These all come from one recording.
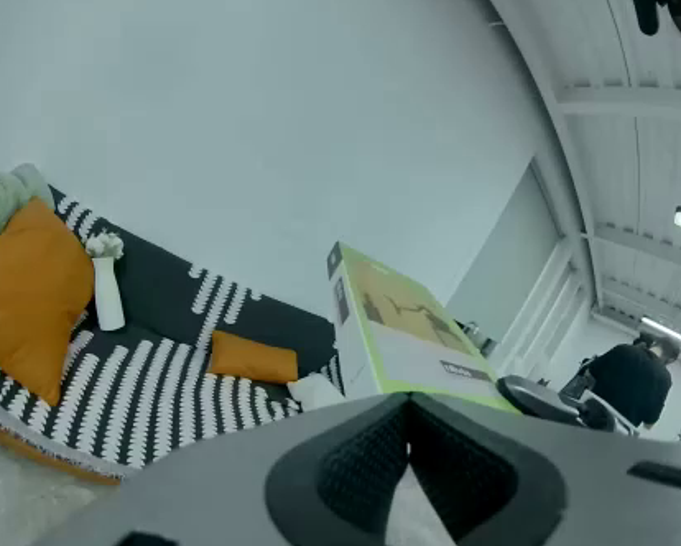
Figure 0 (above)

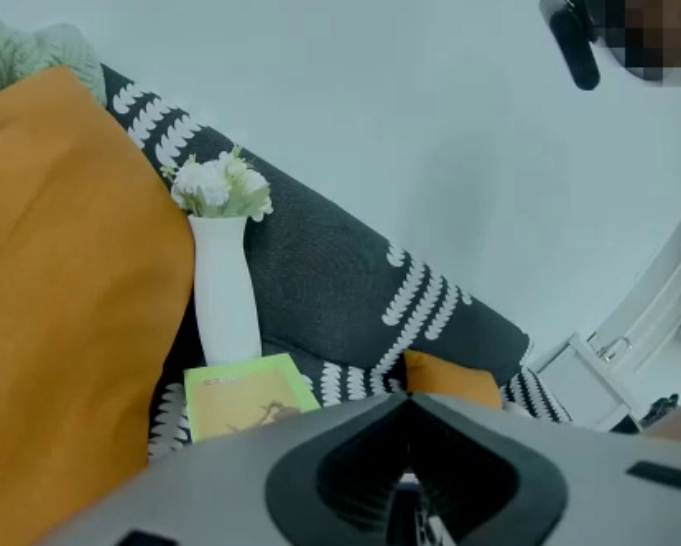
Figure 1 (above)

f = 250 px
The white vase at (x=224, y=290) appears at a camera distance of 36.1 cm.
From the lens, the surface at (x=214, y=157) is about 40.1 cm away.
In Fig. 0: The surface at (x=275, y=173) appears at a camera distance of 102.6 cm.
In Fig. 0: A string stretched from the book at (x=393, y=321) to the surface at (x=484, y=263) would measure 206.3 cm.
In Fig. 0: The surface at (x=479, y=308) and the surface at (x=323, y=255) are 169.0 cm apart.
